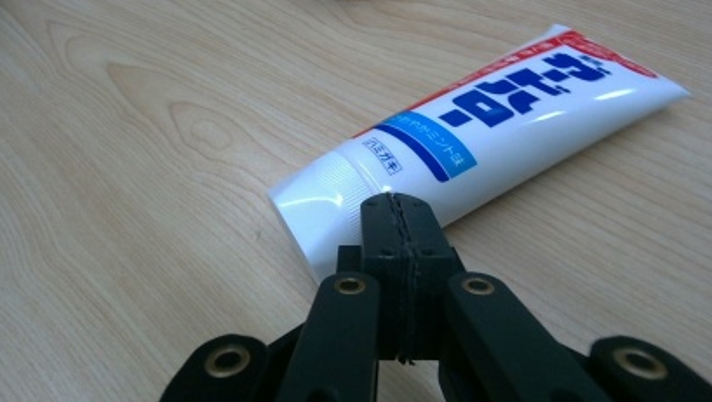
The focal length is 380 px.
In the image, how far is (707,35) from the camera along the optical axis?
16.6 cm

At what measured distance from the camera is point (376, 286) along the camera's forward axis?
0.071 m

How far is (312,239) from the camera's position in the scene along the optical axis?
10.5 cm

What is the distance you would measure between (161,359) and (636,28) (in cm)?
24.1

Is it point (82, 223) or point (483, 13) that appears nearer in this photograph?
point (82, 223)

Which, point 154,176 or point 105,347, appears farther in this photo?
point 154,176

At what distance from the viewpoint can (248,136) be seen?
0.170m

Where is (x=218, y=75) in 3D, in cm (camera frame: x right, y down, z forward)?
(-7.0, -6.4, 19.3)

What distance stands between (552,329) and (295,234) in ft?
0.281

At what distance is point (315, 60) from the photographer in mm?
189

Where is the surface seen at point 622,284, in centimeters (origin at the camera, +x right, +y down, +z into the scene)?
(8.7, 2.7, 12.1)

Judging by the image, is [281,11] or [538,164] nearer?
[538,164]

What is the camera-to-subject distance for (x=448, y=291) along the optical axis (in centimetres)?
7.0

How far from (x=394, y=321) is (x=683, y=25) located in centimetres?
19.9

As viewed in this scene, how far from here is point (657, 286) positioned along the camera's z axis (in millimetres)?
120

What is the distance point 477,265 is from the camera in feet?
0.427

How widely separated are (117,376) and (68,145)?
11.7 cm

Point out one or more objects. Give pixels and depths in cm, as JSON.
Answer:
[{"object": "table", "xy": [122, 166], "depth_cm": 17.1}, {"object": "toothpaste tube", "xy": [479, 140], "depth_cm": 12.6}]
